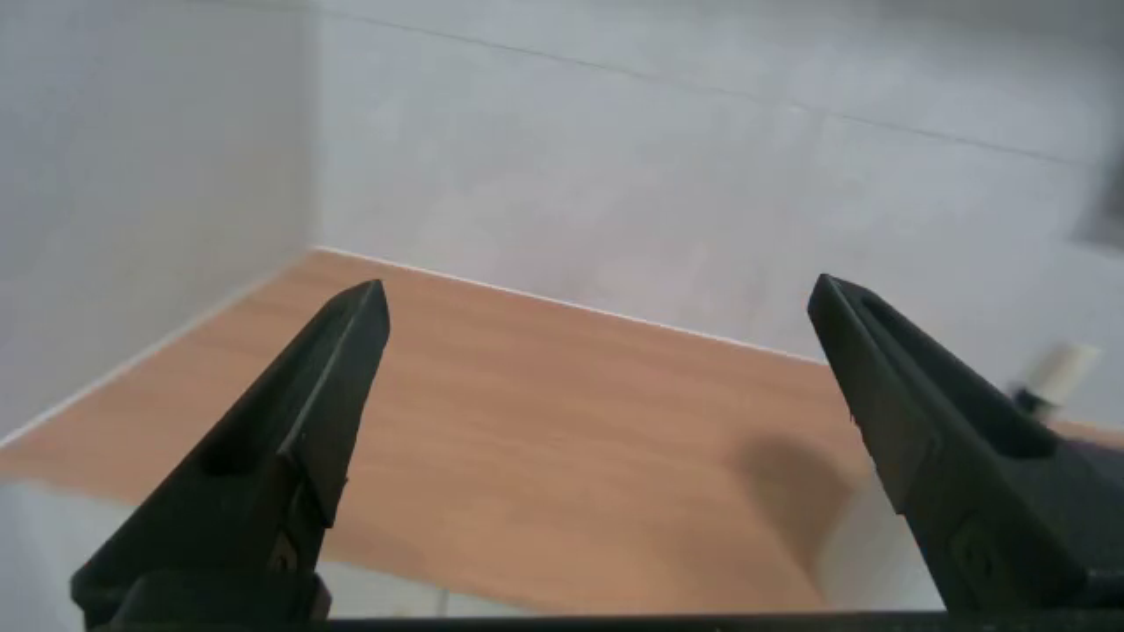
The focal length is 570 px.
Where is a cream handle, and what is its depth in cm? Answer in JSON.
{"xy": [1059, 371], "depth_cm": 92.5}
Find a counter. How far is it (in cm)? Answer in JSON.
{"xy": [562, 457], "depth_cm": 68.6}
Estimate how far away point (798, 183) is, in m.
0.865
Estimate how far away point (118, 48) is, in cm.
57.5
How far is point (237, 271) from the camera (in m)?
0.847
